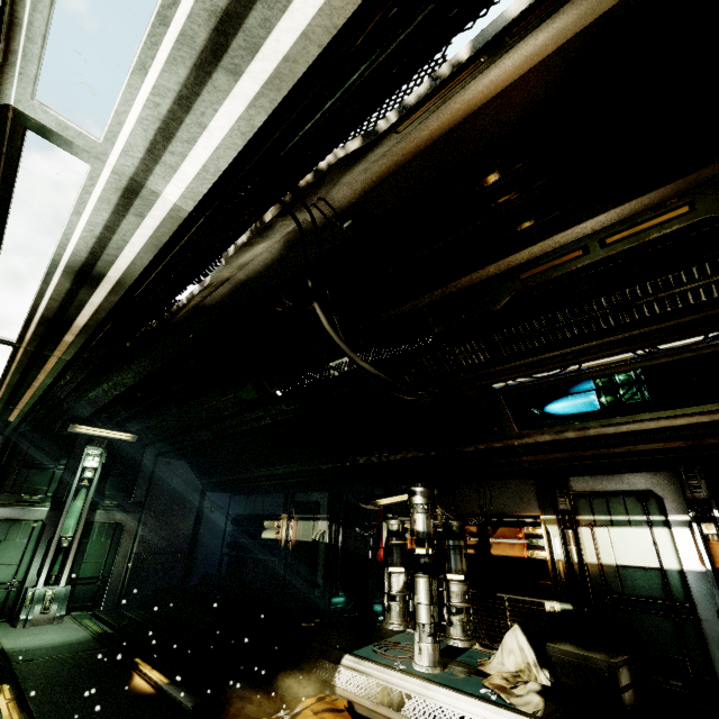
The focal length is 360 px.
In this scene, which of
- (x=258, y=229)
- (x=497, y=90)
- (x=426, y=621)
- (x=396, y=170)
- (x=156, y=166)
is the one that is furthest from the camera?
(x=426, y=621)

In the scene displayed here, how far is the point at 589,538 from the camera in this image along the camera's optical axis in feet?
17.8

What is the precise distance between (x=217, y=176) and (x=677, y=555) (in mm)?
6742

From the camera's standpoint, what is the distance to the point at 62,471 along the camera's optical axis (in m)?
9.70

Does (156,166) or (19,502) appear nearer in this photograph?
(156,166)

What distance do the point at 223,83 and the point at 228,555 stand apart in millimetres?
13082

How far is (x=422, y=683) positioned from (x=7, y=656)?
283 inches

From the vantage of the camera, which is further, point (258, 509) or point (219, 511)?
point (219, 511)

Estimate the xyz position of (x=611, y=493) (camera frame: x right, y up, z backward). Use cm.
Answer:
(380, -202, -542)

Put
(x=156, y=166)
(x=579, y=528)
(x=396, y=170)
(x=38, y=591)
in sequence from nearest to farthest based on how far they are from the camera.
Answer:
(x=156, y=166), (x=396, y=170), (x=579, y=528), (x=38, y=591)

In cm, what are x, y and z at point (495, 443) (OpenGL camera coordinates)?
(213, -131, -562)

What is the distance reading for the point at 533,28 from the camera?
1.95 metres

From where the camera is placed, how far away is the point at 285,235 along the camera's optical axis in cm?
341

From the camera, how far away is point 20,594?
28.0 feet

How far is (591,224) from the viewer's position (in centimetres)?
317

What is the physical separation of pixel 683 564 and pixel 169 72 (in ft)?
23.3

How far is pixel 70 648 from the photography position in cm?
672

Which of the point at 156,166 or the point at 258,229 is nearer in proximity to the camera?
the point at 156,166

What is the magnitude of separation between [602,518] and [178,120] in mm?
6825

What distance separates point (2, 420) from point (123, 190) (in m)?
8.59

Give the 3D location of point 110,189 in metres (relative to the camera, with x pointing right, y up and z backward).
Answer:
(-1.53, 1.05, -2.22)

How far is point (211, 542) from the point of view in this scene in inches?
470

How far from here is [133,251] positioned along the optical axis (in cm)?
272
